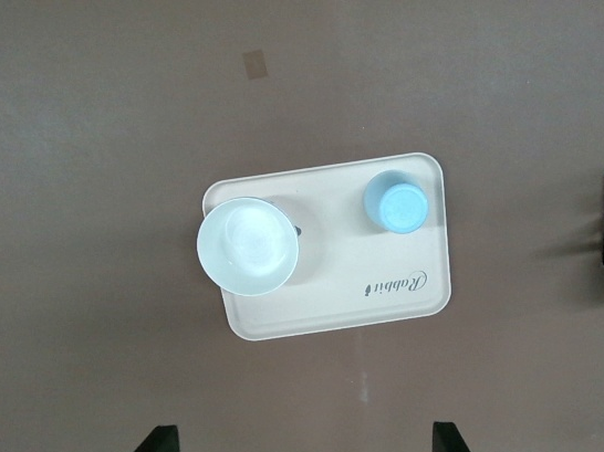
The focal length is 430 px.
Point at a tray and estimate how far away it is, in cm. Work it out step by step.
Location: (360, 275)
Edge pixels: (319, 167), (342, 327)
Size in the image = √((342 - 319)² + (327 - 167)²) = 162 px
Physical size ≈ 22.0 cm
Distance from the camera = focal length × physical size / size in the image = 430 × 22.0 / 162 = 58.4 cm
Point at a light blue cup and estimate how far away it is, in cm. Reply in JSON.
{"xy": [394, 201], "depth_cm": 46.6}
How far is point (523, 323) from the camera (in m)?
0.613
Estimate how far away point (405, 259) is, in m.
0.579
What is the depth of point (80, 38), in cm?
49.2
